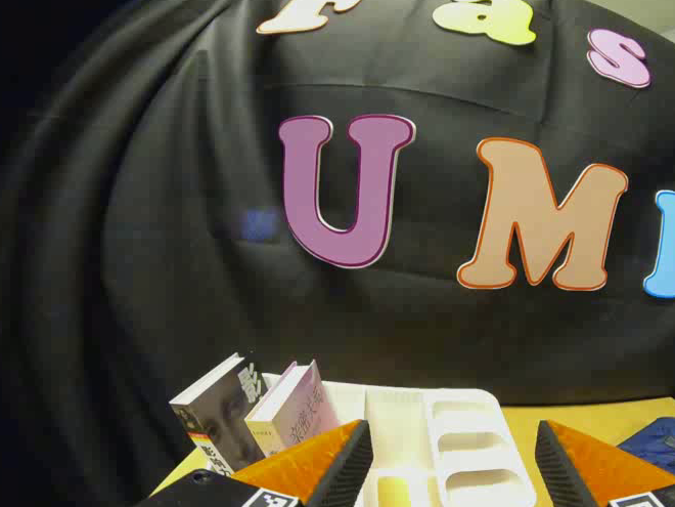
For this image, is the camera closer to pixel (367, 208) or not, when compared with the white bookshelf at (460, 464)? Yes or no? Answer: No.
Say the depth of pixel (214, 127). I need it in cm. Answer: About 64.2cm.
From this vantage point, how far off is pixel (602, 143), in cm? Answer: About 44.4cm.
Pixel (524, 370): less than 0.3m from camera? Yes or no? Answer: No.
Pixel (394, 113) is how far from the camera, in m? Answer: About 0.546m.
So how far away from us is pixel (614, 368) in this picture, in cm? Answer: About 51.0cm.
